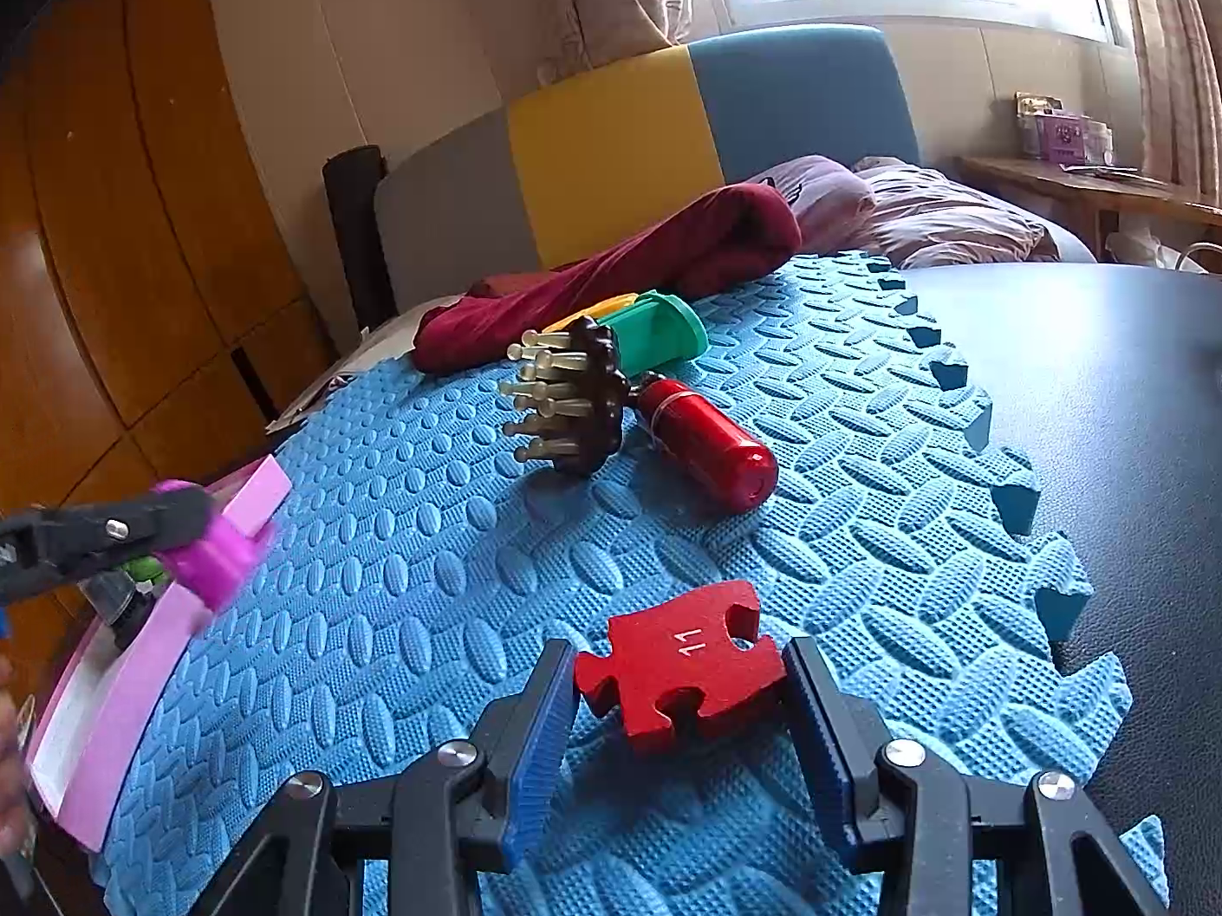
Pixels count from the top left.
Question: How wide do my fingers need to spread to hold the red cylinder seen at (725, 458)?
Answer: 2.3cm

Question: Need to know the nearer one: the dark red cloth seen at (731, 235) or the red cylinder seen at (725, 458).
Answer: the red cylinder

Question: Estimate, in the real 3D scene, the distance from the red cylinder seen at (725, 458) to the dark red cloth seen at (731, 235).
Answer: 23.5cm

